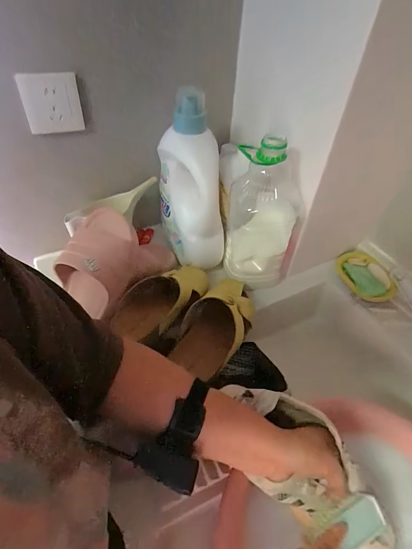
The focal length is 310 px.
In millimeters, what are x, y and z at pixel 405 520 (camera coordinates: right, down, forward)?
(264, 326, 414)

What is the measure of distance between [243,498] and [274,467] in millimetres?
113

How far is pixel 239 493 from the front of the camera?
1.376 feet

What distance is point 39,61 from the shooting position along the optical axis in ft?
1.440

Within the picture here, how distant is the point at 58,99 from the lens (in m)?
0.494

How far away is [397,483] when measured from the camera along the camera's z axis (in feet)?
1.427

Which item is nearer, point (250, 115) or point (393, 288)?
point (250, 115)

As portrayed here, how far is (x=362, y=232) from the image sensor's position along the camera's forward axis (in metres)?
0.889

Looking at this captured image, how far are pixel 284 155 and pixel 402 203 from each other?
0.519 meters

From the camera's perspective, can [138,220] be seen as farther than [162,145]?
Yes

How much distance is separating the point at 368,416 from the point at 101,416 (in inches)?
15.33

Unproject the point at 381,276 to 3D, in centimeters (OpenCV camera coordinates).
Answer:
(36.4, 0.5, 64.6)

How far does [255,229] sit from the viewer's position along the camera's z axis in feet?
1.882

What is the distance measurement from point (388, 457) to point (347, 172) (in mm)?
578

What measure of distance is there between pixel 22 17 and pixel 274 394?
0.568 meters

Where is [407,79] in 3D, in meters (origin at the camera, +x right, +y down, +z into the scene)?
(0.324, -0.314, 0.502)

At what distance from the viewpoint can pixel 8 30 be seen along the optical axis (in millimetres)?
402

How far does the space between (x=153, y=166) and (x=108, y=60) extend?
0.639 feet

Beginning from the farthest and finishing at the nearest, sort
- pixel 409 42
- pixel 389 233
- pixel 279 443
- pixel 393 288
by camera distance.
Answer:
pixel 389 233 > pixel 393 288 > pixel 409 42 > pixel 279 443

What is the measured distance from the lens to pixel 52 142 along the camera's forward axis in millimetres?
525

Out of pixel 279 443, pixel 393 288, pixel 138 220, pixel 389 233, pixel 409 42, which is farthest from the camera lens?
pixel 389 233

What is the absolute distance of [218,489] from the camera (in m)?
0.450

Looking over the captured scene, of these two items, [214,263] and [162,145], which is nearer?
[162,145]
